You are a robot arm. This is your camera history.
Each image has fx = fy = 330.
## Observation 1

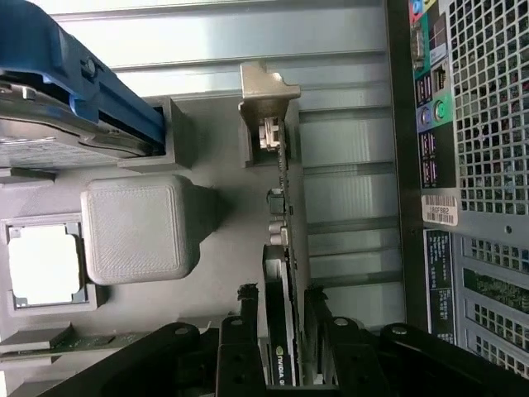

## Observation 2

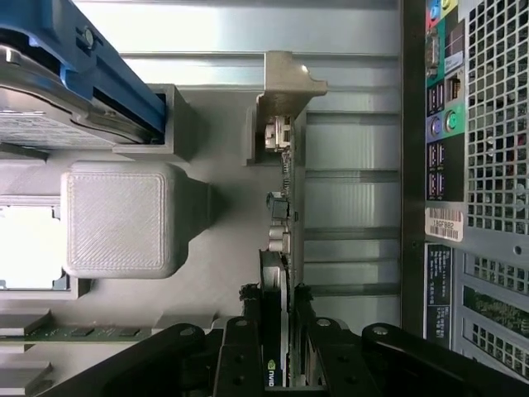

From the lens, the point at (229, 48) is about 8.7 inches away.
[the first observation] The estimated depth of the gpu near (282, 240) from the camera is 5.9 inches.
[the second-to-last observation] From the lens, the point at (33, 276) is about 8.1 inches away.
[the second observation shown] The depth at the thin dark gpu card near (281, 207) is 6.0 inches.
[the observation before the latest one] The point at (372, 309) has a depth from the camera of 9.2 inches.
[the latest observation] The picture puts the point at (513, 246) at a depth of 5.5 inches.
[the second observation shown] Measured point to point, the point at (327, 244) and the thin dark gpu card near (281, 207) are 3.4 inches apart.
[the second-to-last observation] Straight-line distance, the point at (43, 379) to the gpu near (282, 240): 8.0 inches.
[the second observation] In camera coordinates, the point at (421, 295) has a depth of 8.3 inches.
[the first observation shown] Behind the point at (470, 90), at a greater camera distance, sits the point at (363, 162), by 2.8 inches.
